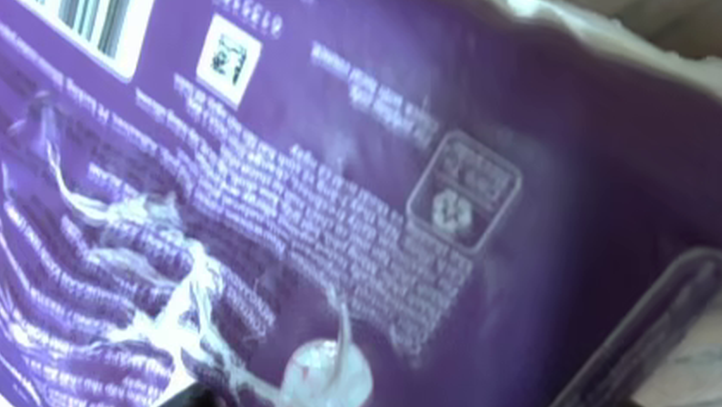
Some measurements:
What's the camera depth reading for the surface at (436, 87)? 7.9cm
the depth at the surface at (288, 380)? 9.2cm
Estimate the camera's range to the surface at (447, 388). 8.1cm
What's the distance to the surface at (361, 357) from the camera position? 8.7cm
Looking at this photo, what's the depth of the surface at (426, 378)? 8.3cm
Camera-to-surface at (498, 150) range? 7.6cm
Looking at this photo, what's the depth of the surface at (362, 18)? 8.3cm
